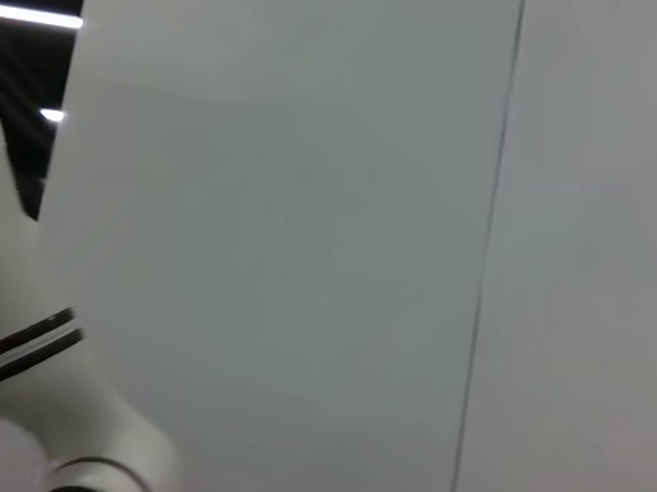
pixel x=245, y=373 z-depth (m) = 0.794
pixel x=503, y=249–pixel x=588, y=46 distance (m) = 0.208
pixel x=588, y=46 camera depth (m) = 0.851
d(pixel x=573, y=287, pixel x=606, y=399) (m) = 0.101
